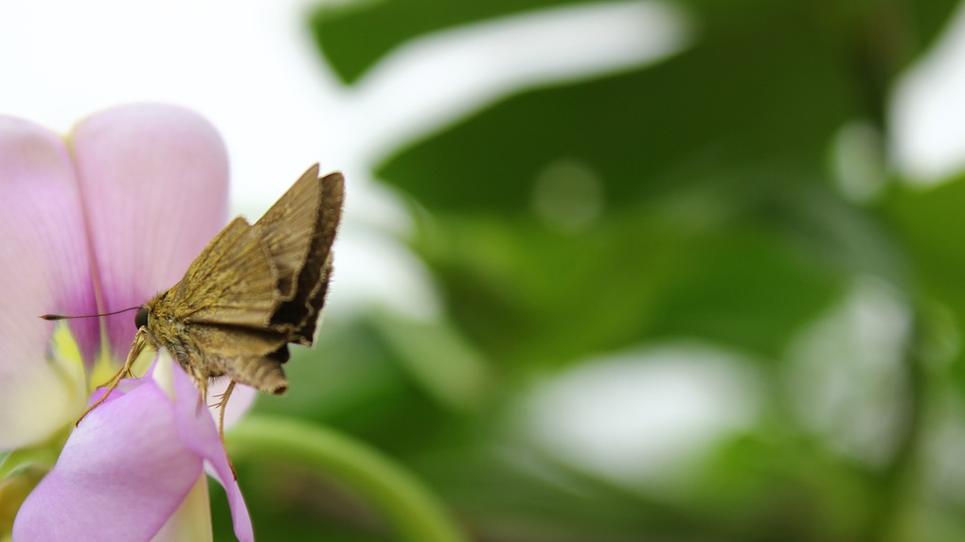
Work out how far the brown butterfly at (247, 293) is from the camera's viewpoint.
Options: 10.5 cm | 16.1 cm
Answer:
10.5 cm
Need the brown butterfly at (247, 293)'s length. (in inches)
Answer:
0.8 in
